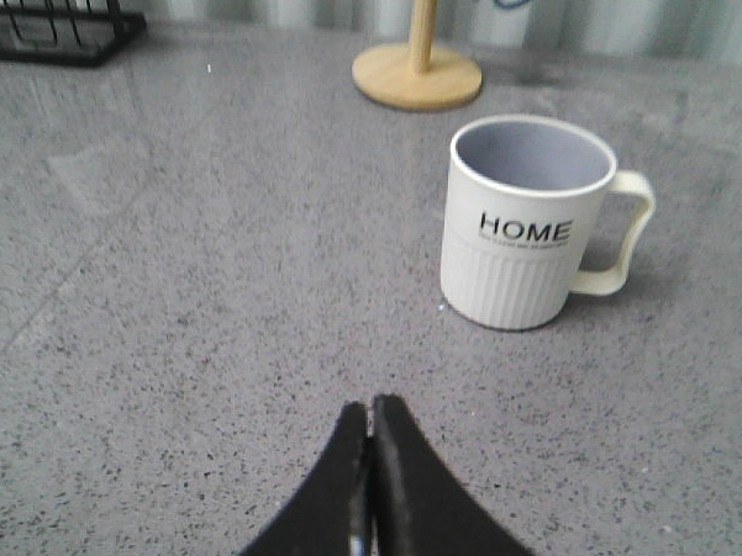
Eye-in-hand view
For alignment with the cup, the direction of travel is right.
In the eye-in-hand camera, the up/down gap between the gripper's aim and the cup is 0.2 centimetres up.
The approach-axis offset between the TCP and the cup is 26.0 centimetres.
